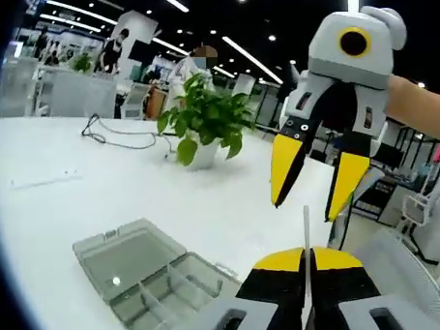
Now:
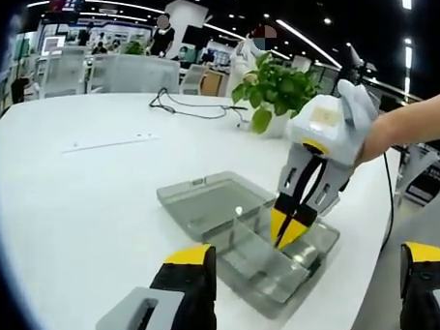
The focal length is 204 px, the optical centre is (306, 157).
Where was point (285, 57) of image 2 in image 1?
[230, 75]
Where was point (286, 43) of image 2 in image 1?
[231, 60]
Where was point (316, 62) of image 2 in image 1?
[260, 80]
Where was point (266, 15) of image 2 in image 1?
[213, 32]
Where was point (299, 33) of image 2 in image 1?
[244, 50]
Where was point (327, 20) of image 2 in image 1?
[272, 37]
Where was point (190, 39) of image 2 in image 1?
[136, 55]
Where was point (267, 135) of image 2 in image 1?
[194, 166]
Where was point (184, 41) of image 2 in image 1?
[130, 56]
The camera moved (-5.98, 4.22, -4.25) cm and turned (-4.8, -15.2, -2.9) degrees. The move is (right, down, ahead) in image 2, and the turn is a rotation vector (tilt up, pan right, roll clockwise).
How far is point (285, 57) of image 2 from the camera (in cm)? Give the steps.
In image 1: (230, 75)
Lens distortion: too large to triangulate
Estimated depth ≈ 504.3 cm
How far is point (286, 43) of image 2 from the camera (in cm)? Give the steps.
In image 1: (231, 60)
Lens distortion: too large to triangulate
Estimated depth ≈ 490.7 cm
